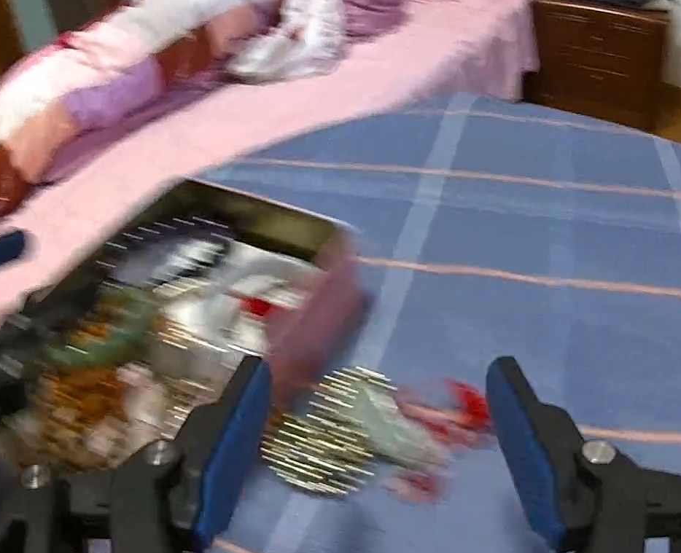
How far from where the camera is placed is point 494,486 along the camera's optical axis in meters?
0.162

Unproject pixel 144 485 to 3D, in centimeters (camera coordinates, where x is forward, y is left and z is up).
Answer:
(6.9, 3.5, -3.8)

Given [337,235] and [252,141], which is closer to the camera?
[337,235]

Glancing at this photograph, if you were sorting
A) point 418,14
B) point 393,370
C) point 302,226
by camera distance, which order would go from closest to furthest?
point 393,370 → point 302,226 → point 418,14

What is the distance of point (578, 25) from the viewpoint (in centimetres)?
124.2

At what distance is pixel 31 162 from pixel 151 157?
296mm

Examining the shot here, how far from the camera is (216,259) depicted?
0.283 m

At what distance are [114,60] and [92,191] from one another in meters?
0.324

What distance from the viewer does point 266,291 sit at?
0.256 meters

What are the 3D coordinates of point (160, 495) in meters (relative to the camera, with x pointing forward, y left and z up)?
(0.068, 0.032, -0.039)

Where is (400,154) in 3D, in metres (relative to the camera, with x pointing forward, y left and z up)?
(0.335, -0.046, 0.095)

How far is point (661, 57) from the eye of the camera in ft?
3.645

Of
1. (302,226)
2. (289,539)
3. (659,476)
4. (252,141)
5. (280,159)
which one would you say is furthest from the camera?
(252,141)

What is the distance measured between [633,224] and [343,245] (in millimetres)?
185

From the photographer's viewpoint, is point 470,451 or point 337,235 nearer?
point 470,451

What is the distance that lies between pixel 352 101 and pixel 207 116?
0.317 meters

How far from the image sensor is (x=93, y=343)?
20.6 cm

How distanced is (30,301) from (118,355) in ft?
0.246

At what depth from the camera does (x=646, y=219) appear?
23.8cm

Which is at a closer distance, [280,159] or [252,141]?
[280,159]

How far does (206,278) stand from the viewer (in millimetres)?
274

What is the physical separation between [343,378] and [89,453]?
0.141 m

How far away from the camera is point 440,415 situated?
0.623ft
